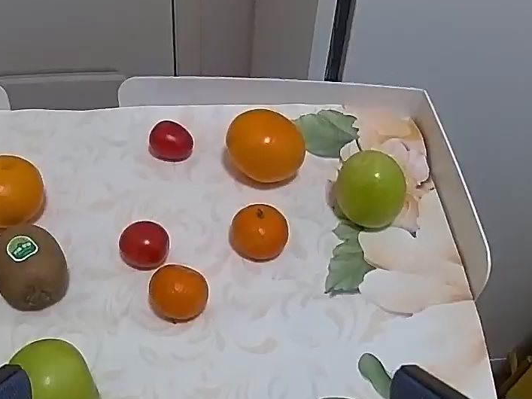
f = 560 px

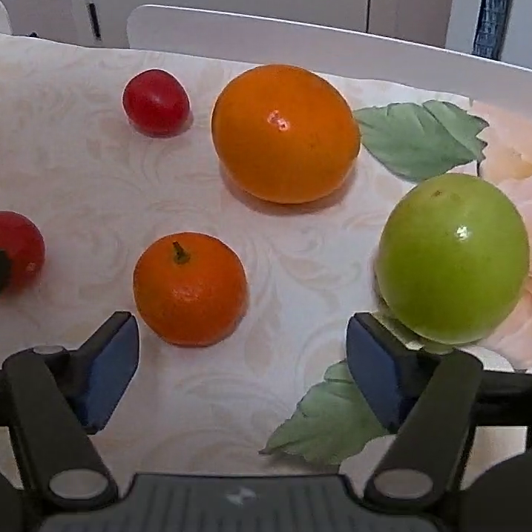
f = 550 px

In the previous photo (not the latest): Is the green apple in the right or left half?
Left
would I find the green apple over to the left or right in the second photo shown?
Right
